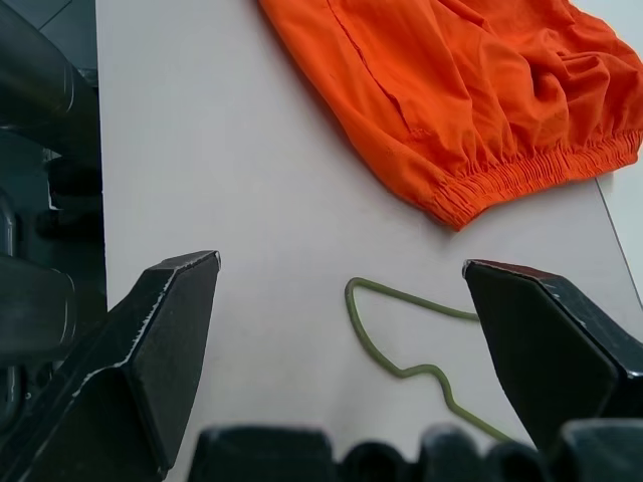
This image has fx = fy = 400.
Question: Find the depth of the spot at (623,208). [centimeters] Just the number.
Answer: 30.4

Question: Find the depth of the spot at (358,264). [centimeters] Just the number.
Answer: 22.1

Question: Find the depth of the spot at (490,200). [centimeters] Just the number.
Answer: 23.8

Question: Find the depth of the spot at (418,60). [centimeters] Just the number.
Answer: 25.5

